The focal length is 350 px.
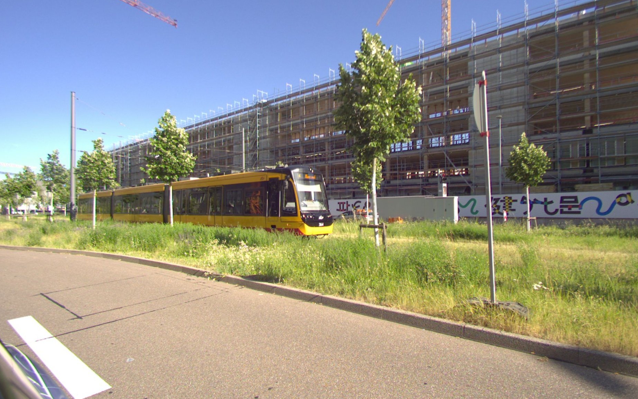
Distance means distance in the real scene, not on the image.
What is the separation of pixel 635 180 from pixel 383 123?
36264 millimetres

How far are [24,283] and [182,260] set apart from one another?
3.21 m

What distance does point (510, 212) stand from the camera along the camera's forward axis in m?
31.7

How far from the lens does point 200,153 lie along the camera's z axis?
2970 inches

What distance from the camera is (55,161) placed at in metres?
27.3

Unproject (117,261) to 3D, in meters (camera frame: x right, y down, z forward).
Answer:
(-5.45, 1.63, 9.19)

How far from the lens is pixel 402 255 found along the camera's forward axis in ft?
23.1

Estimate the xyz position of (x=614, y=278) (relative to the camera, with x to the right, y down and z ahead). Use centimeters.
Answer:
(608, 157, 727)

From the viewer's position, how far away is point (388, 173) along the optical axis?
4576 centimetres

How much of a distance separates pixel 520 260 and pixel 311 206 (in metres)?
9.30

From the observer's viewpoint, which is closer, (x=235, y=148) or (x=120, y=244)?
(x=120, y=244)

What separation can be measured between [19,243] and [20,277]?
738 cm

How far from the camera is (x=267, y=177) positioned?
15916 mm

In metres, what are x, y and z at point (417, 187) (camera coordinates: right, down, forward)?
(12.19, -1.45, 43.03)

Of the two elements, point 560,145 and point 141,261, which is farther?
point 560,145

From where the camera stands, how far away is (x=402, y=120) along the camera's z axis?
8.09 m

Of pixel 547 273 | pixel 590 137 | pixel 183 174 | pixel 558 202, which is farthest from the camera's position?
pixel 590 137

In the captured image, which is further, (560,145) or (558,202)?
(560,145)

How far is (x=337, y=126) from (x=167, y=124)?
30.3 feet

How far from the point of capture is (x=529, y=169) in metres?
18.6

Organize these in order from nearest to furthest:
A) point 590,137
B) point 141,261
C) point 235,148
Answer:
point 141,261 < point 590,137 < point 235,148

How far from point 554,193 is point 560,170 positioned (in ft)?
24.6

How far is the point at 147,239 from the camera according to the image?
37.1ft
